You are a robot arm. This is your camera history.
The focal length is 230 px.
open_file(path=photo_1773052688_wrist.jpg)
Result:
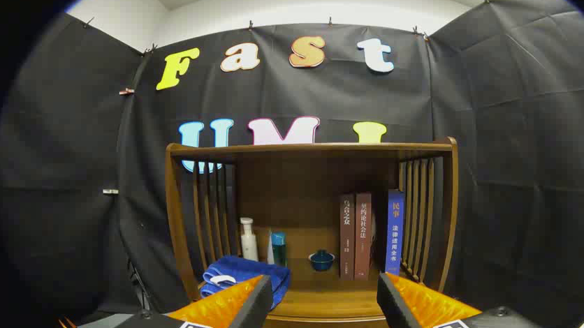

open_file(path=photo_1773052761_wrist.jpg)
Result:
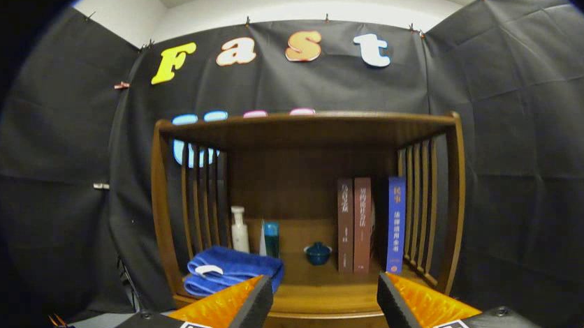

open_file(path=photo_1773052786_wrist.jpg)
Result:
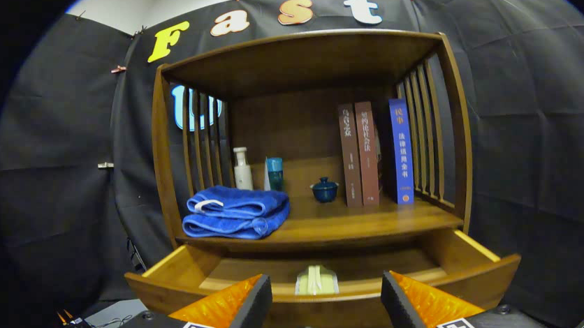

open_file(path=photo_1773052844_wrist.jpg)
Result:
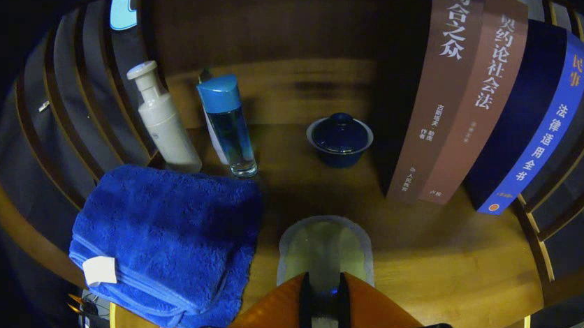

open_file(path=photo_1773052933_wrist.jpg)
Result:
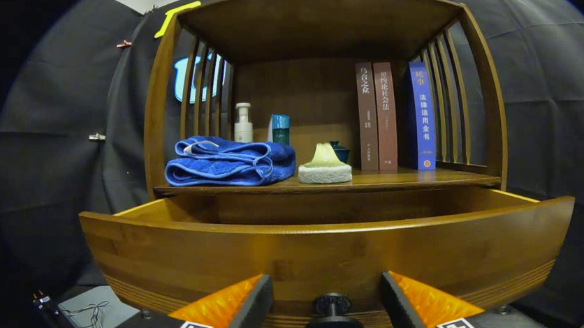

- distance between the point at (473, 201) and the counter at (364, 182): 7.7 inches
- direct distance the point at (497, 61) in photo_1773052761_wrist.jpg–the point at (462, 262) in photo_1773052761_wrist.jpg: 41.9 inches
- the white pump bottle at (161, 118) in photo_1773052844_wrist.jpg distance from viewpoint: 8.8 inches
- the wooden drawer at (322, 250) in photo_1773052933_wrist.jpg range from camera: 5.2 inches
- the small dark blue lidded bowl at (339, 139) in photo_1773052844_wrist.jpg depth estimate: 9.6 inches
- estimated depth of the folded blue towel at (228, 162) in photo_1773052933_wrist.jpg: 12.0 inches
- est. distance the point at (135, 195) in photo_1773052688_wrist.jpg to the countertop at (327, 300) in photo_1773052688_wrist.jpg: 48.5 inches
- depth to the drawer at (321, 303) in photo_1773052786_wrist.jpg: 6.9 inches
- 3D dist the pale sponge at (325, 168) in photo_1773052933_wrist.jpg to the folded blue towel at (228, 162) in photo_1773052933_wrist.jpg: 5.1 inches
